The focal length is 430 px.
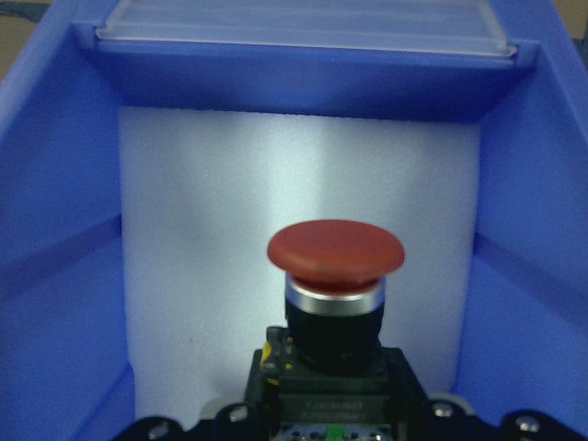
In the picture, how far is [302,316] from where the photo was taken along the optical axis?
124mm

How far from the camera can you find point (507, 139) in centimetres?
18.1

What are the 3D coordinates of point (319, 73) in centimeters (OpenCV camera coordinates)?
(1.0, -5.9, 17.2)

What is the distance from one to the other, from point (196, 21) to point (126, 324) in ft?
0.50

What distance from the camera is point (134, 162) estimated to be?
0.21 m

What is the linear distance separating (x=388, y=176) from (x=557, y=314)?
0.09 metres

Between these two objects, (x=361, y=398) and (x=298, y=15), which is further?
(x=298, y=15)

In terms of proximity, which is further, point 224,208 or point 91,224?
point 224,208

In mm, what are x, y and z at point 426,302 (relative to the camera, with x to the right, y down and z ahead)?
(68, 42, 219)

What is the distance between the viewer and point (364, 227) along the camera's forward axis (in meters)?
0.14

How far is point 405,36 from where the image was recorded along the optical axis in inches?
6.47

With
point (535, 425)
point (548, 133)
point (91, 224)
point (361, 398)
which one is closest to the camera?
point (535, 425)

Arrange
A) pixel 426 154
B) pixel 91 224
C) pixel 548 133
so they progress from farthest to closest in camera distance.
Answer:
pixel 426 154 → pixel 91 224 → pixel 548 133

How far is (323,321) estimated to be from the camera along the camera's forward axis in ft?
0.40

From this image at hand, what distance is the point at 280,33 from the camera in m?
0.16

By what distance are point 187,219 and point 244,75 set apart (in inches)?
3.09

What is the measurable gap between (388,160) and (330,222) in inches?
3.23

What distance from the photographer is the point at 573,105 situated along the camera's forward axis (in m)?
0.14

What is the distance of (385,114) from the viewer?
0.20 metres

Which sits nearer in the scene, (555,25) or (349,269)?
(349,269)

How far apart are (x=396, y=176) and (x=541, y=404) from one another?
0.363ft

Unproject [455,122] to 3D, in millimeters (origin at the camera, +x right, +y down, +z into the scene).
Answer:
(76, -46, 202)

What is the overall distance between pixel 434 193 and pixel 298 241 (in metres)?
0.11
